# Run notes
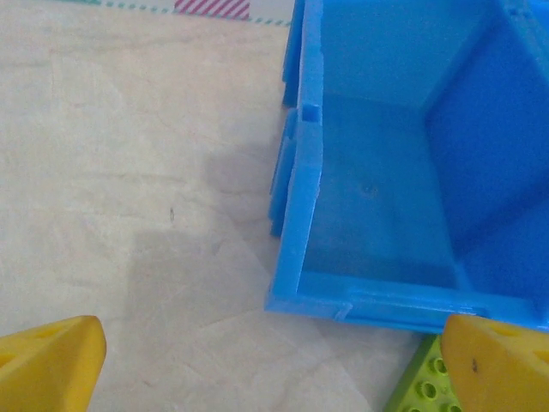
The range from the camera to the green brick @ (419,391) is 18.2cm.
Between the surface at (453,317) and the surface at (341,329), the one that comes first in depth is the surface at (453,317).
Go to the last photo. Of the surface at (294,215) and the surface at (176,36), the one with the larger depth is the surface at (176,36).
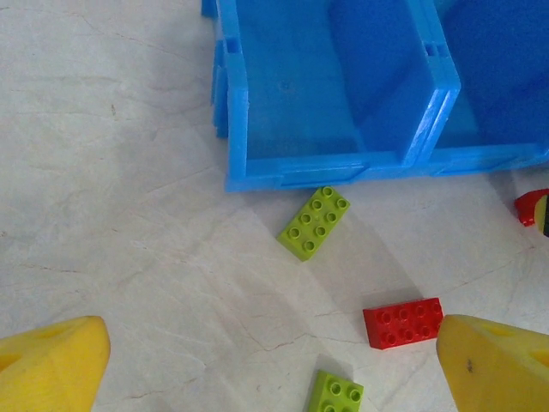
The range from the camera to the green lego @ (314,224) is 28.3cm.
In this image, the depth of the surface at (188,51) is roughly 32.5cm.
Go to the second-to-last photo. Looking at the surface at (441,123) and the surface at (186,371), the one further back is the surface at (441,123).
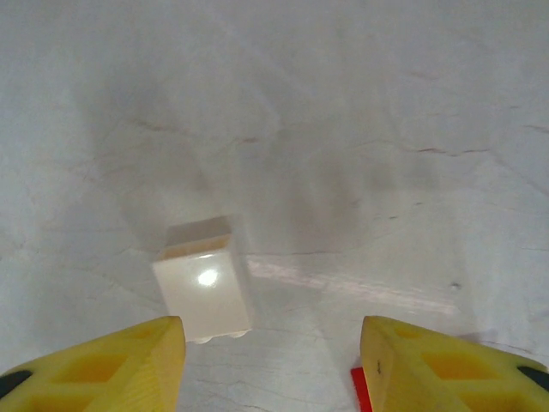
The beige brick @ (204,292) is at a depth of 13.4cm.
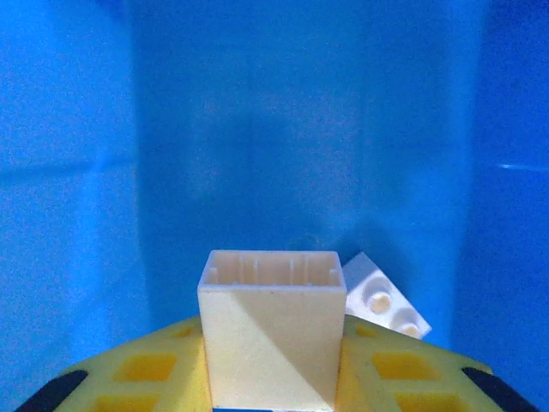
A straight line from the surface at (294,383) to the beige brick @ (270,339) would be 1.4cm long.
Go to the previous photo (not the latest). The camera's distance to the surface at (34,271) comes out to 15.0cm.
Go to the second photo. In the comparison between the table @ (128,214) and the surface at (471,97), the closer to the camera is the table @ (128,214).
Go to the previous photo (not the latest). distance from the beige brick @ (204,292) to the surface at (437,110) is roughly 11.5cm
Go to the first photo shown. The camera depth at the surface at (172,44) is 34.5cm.
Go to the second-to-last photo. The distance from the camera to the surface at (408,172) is 13.4cm.
